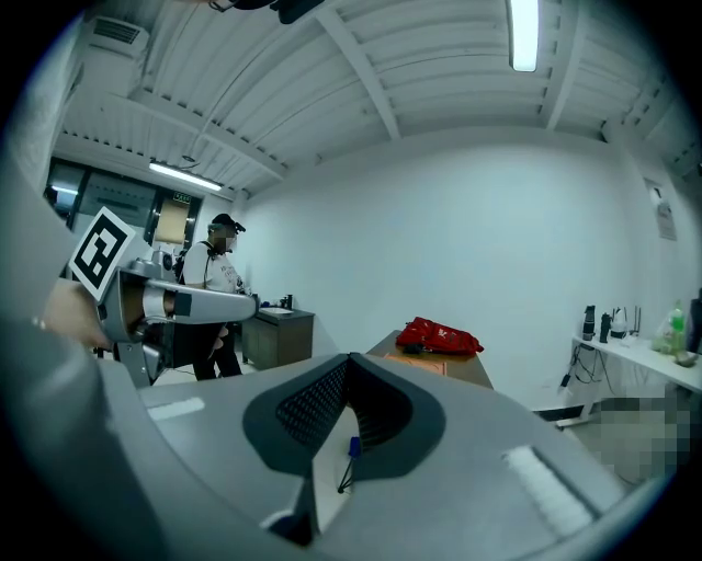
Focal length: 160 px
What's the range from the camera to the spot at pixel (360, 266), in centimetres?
Relative to the camera, the spot at pixel (360, 266) sits at a depth of 151 cm.
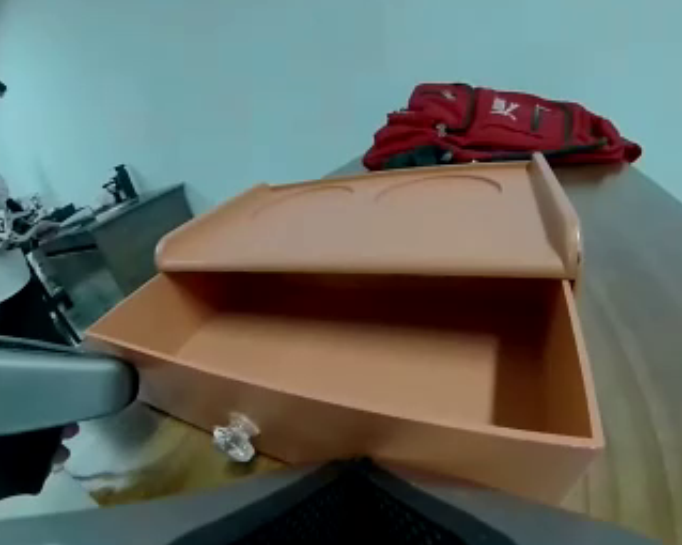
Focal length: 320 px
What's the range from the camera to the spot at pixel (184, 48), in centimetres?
Relative to the camera, the spot at pixel (184, 48) sits at a depth of 99 cm.
